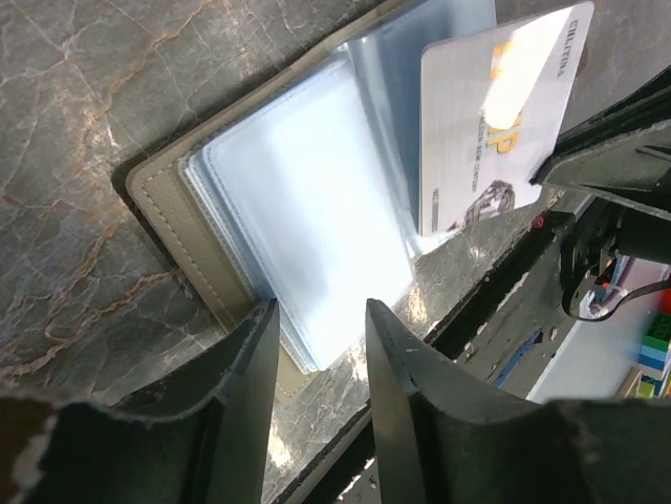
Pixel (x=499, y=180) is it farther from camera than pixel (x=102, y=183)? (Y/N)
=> Y
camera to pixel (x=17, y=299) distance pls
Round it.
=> 10 centimeters
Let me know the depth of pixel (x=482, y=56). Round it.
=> 13 centimeters
